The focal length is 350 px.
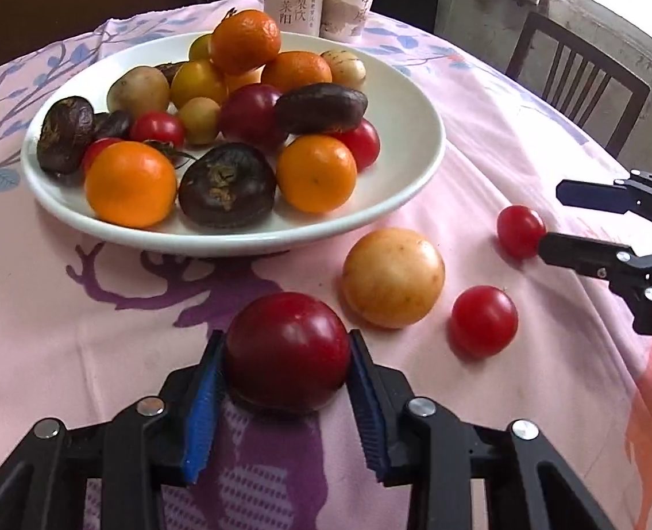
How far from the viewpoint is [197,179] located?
139 millimetres

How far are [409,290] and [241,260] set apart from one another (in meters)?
0.070

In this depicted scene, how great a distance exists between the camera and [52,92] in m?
0.233

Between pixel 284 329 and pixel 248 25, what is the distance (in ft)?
0.573

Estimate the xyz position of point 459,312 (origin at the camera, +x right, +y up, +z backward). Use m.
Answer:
(0.055, -0.020, -0.139)

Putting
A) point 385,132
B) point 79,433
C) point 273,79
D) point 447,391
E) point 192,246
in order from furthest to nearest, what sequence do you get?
1. point 385,132
2. point 273,79
3. point 447,391
4. point 192,246
5. point 79,433

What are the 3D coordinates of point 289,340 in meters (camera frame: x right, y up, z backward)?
(-0.010, -0.021, -0.098)

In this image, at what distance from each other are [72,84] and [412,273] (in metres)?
0.250

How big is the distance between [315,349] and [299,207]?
7.2cm

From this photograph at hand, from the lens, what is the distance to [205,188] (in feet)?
0.453

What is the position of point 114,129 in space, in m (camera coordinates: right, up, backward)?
(-0.110, 0.072, -0.152)

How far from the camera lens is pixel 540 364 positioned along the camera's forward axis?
0.145 metres

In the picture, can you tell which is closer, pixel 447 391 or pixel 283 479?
pixel 283 479

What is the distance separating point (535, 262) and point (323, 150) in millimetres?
139

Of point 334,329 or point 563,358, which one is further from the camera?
point 563,358

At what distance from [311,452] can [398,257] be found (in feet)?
0.256

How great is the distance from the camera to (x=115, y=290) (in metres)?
0.130

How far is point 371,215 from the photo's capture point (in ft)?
0.432

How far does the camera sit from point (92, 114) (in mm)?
137

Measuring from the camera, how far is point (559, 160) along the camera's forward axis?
0.262 m

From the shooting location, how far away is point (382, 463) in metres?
0.068

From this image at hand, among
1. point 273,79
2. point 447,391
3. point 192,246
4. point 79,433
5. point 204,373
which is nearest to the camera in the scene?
point 79,433

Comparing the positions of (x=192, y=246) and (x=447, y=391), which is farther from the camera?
(x=447, y=391)
